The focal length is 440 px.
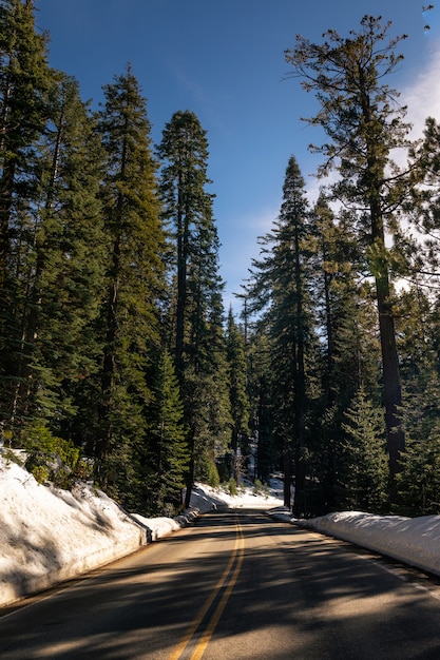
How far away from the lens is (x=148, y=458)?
86.1 feet

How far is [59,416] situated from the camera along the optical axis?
622 inches

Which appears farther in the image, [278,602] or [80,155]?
[80,155]

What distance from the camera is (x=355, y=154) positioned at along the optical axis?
18828mm

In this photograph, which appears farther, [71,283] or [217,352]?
[217,352]

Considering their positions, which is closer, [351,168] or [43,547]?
[43,547]

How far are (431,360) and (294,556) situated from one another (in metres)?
8.91

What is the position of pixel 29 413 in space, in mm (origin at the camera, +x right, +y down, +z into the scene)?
(-6052, 2658, 14086)

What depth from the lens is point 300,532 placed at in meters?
17.9

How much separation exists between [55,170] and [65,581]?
13.1m

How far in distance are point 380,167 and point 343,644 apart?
1724 centimetres

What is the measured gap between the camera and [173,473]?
27906 mm

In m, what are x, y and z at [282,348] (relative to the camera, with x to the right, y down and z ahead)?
(4.66, 1.38, 33.28)

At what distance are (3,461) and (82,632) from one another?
18.2 ft

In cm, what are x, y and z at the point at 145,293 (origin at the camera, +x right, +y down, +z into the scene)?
(-344, -167, 2042)

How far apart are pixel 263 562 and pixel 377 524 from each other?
4301 mm

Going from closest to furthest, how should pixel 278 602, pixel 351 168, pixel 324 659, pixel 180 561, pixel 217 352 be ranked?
1. pixel 324 659
2. pixel 278 602
3. pixel 180 561
4. pixel 351 168
5. pixel 217 352

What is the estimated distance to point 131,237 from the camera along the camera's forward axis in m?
20.1

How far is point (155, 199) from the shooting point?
2227cm

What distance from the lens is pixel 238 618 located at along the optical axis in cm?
565

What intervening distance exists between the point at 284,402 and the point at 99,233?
2067 cm

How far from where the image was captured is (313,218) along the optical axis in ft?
110

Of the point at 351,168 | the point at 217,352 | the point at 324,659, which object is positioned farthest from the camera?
the point at 217,352
